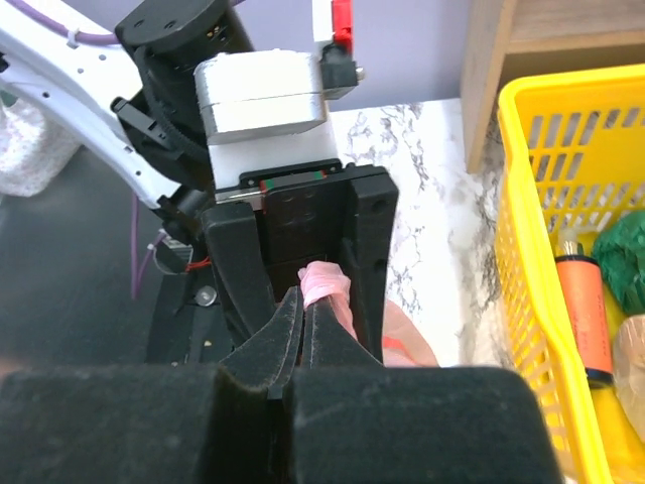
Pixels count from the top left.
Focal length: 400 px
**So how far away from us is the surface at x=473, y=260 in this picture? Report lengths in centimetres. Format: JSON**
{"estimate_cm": 51.7}

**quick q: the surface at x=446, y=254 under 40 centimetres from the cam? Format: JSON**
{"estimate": false}

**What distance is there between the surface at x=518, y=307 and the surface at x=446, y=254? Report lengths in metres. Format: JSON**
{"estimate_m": 0.147}

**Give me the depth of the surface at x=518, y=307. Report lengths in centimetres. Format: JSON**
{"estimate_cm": 39.3}

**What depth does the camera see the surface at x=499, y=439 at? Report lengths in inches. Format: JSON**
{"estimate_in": 1.2}

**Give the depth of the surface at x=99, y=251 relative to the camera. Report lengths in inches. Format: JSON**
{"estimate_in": 25.1}

